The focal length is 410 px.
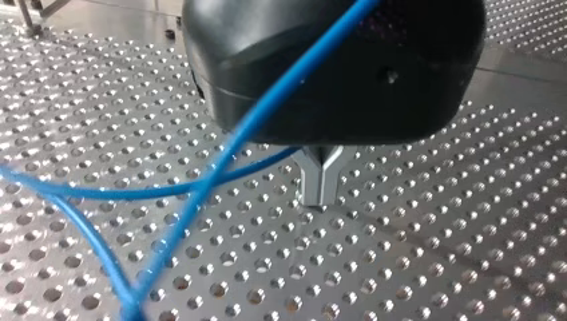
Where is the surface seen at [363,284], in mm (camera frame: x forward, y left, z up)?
(229, -43, -64)

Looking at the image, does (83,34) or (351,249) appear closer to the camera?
(351,249)

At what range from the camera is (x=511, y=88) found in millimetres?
399

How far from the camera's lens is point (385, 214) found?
0.27 m

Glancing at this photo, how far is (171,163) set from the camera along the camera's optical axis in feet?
0.92

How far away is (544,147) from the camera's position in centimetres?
33.7

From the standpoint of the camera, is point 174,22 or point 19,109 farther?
point 174,22

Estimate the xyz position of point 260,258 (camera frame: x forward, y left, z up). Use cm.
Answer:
(23.4, 1.5, -5.1)

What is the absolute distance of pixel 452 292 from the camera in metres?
0.23

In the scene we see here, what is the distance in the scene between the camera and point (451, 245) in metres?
0.26

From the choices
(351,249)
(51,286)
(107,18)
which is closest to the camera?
(51,286)

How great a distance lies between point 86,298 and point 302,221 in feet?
0.42

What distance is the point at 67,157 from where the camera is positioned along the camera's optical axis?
27.4 cm

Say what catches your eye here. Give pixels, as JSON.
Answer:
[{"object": "blue cable", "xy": [161, 193]}]

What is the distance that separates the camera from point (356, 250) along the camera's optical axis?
0.24 m

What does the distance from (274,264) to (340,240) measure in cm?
4.4

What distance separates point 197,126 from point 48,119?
106 mm

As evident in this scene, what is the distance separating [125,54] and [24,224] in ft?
0.63
